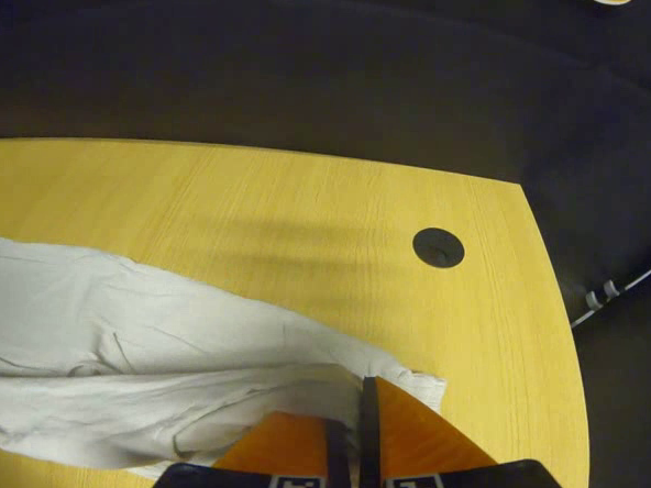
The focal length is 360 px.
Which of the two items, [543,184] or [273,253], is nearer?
[273,253]

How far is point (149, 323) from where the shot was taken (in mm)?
246

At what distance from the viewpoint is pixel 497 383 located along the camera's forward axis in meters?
0.251

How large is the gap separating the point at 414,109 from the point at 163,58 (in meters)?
0.271

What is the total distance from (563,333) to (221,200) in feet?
1.299

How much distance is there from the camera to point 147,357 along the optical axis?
22.5 centimetres

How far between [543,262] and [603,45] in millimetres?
277

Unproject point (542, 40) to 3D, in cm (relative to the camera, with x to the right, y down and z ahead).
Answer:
(18.7, -20.2, 21.4)

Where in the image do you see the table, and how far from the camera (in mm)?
[260,209], 373 mm

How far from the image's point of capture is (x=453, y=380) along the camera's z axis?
0.253 metres

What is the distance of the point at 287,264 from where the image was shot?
32.6 centimetres

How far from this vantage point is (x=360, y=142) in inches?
15.61

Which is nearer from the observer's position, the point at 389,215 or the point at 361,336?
the point at 361,336

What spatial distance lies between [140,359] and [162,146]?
12.99 inches

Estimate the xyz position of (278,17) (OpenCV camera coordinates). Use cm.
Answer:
(-4.4, -21.8, 24.0)

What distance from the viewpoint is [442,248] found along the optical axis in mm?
351

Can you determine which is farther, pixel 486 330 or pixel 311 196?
pixel 311 196

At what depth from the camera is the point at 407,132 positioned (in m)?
0.369

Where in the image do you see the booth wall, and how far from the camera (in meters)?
(348, 55), 0.276 meters

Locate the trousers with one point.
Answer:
(84, 352)
